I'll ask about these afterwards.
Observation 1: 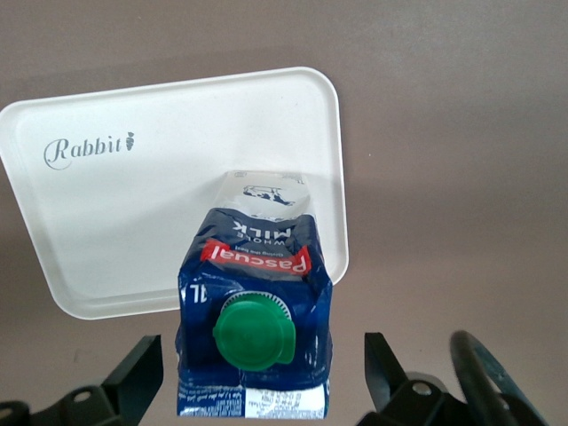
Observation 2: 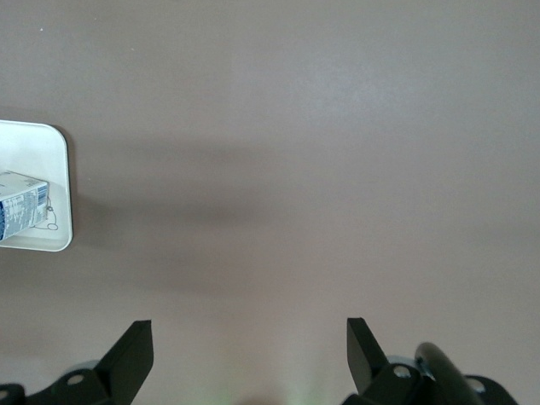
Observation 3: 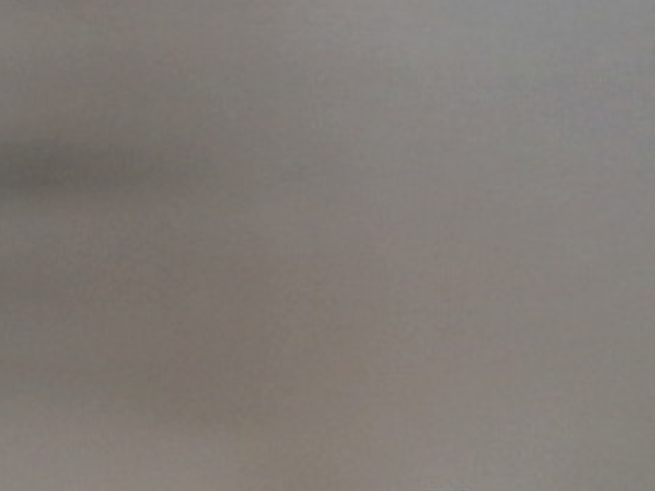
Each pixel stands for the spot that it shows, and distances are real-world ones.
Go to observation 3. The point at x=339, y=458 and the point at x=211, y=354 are 4.2 inches apart.
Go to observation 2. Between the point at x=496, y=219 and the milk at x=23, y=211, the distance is 29.9 inches.
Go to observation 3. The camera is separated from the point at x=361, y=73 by 19.9 inches.
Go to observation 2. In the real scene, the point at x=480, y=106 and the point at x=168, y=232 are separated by 21.3 inches, point to point.
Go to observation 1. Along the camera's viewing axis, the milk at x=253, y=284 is 6.0 inches out.
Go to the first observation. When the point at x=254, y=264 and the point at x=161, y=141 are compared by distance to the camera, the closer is the point at x=254, y=264.
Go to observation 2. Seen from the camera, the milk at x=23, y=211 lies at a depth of 19.7 inches.
